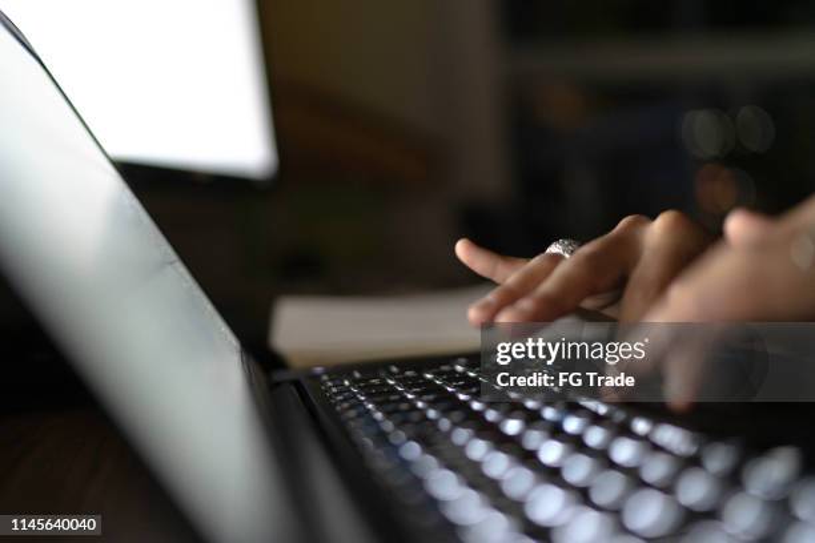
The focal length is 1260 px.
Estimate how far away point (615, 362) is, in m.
0.436
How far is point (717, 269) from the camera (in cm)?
39.0
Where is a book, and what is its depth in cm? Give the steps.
Position in the image: (373, 326)
Endpoints: (272, 334), (477, 329)
Span in the image = √((477 - 272)² + (334 - 329)²) = 205 px
Physical span ≈ 12.4 cm
Distance = focal length × physical span / span in the image = 1260 × 12.4 / 205 = 76.2 cm
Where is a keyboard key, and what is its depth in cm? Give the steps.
Position in the image: (651, 514)
Endpoints: (623, 510), (683, 517)
Span in the image = √((683 - 623)² + (517 - 510)²) = 60 px
Physical span ≈ 1.6 cm
Distance = focal length × physical span / span in the image = 1260 × 1.6 / 60 = 33.6 cm
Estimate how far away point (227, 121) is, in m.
0.956
